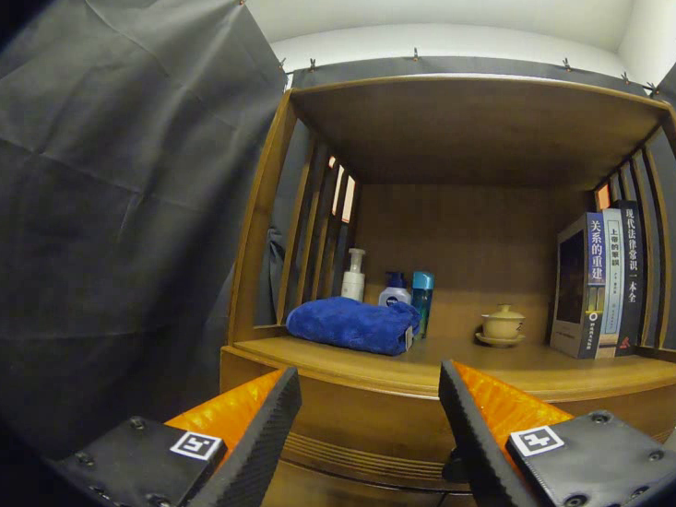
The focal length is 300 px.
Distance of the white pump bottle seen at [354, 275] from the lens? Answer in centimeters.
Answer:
Around 62.8 cm
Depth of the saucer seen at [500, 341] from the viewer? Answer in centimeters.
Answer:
Around 43.1 cm
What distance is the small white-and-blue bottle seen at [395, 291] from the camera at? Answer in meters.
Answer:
Around 0.576 m
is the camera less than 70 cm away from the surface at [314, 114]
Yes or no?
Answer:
Yes
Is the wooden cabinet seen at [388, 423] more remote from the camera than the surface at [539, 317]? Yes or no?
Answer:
No
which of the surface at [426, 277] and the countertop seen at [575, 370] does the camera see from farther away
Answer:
The surface at [426, 277]
